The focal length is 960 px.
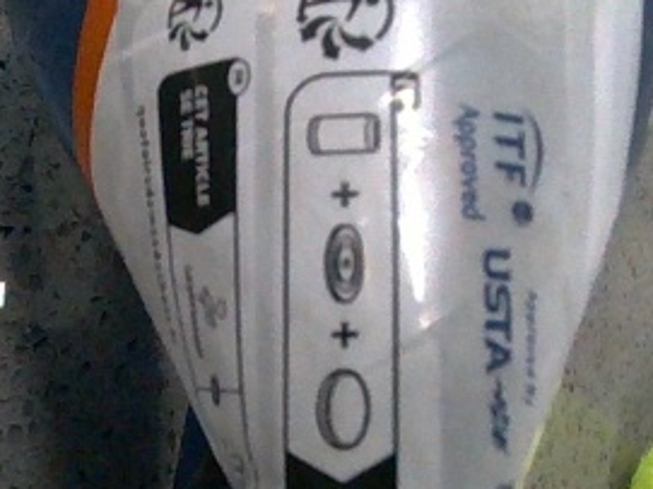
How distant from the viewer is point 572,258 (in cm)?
6.6

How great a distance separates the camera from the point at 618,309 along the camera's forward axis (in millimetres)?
272

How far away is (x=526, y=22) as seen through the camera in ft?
0.22

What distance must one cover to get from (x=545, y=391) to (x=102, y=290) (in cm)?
7.7

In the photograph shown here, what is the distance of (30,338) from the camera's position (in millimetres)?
118

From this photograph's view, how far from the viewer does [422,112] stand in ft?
0.20

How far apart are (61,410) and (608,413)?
184mm

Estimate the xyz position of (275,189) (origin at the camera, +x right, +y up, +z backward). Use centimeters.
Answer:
(-0.3, 0.4, -6.1)

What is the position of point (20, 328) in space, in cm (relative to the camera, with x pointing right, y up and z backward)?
(-3.8, -1.1, -11.7)

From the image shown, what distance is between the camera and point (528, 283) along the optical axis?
0.06 metres

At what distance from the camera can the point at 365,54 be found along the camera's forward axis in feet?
0.20

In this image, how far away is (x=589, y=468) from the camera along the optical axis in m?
0.26

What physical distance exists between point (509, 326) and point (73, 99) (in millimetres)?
39

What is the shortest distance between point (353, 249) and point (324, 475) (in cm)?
1.4

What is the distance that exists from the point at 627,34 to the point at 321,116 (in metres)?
0.03

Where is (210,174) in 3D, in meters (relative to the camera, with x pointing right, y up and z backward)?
(-0.008, 0.005, -0.064)

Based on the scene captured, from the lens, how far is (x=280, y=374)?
0.201 feet

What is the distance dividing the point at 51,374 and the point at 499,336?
7.5 cm
